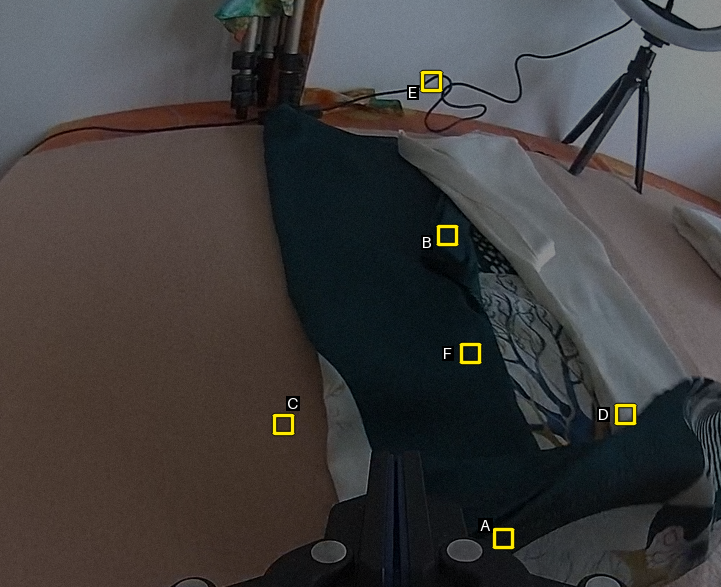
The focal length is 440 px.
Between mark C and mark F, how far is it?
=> I get 105 mm.
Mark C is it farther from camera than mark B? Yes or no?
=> no
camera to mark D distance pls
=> The depth is 211 mm.
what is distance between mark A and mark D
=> Around 138 mm.
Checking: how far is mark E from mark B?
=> Around 331 mm, point to point.
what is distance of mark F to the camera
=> It's about 231 mm away.
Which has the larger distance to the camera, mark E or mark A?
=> Looks like mark E.
